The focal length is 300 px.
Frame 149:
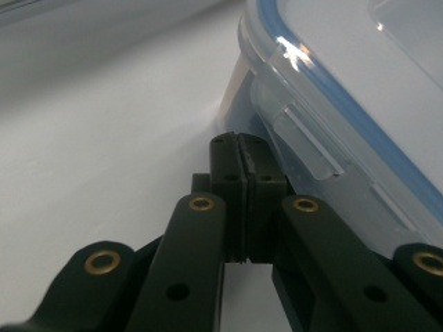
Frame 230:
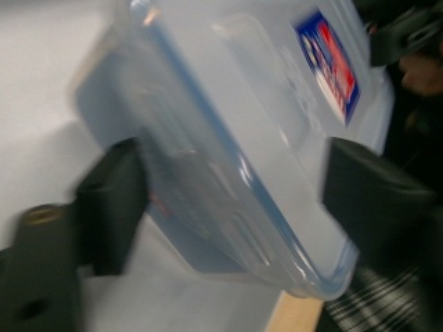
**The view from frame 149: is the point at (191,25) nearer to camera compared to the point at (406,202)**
nope

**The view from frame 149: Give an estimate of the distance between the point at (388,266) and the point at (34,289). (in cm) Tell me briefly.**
I'd say 10.6 cm.

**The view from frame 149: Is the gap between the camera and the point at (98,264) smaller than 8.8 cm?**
yep

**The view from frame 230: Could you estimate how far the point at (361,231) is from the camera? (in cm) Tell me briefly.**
It's 8.7 cm away.

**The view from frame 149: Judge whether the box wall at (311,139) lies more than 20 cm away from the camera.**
nope

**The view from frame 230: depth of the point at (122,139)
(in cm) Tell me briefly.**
I'd estimate 10.3 cm.

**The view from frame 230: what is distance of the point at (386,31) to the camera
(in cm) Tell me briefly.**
Estimated at 18.1 cm.

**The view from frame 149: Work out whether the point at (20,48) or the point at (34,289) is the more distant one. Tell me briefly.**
The point at (20,48) is the farther one.

